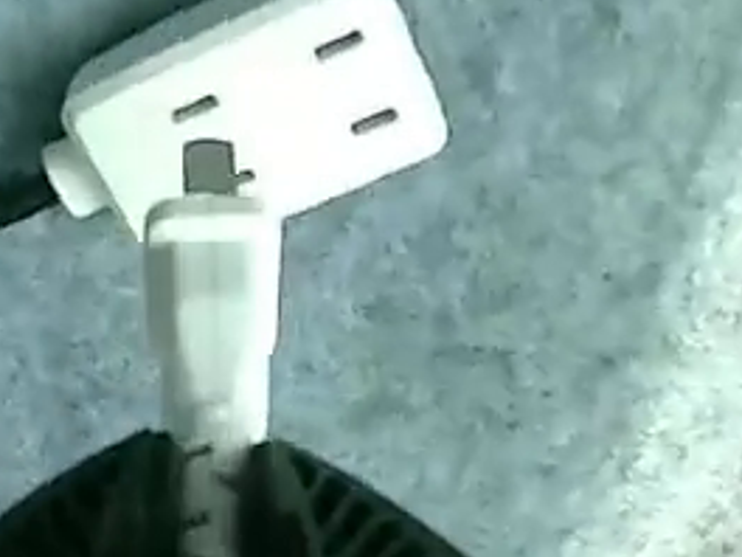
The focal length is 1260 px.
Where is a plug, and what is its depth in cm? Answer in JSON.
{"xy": [302, 66], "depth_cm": 17.1}
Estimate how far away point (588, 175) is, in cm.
19.8
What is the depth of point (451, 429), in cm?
21.4
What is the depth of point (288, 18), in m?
0.17
